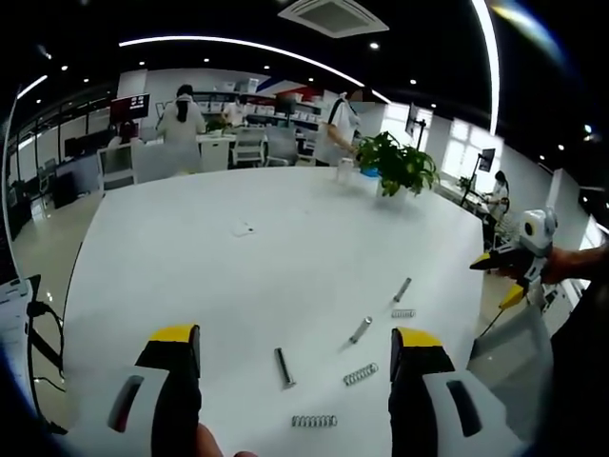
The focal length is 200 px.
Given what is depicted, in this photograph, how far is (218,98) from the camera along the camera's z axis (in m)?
4.116

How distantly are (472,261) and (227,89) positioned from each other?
19.840 feet

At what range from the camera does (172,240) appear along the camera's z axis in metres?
0.416

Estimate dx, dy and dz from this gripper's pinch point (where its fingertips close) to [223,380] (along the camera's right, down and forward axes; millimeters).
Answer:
(-101, 123, 80)

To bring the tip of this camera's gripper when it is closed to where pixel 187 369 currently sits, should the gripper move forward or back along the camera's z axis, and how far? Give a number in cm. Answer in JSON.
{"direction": "back", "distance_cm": 5.2}

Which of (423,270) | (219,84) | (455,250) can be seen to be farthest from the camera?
(219,84)

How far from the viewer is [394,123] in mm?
4886

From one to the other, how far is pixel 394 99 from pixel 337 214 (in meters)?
6.502

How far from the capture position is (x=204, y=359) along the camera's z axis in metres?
0.213

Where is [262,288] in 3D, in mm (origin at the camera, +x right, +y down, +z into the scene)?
(-67, 91, 350)

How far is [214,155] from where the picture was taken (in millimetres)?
2501

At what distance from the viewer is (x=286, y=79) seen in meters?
4.770

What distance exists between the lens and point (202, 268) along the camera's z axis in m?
0.361

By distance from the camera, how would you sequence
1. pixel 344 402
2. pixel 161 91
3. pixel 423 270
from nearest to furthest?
1. pixel 344 402
2. pixel 423 270
3. pixel 161 91

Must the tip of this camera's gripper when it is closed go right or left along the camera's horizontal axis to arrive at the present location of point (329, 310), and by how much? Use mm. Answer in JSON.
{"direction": "right", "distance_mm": 48}

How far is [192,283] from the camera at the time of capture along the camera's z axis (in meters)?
0.325

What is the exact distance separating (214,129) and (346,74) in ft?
12.177

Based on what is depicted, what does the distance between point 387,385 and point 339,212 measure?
0.572 meters

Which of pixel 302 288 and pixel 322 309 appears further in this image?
pixel 302 288

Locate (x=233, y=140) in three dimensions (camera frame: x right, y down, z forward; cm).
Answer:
(-96.1, -140.6, 258.5)

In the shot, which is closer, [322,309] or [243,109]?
[322,309]

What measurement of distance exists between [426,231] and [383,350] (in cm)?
62.9

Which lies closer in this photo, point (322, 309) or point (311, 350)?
point (311, 350)

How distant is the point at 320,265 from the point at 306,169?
928 millimetres

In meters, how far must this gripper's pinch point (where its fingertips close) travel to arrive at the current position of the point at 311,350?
0.178

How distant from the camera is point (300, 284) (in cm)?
37.5

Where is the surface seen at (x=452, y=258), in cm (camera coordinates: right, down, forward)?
(53.9, 7.5, 55.9)
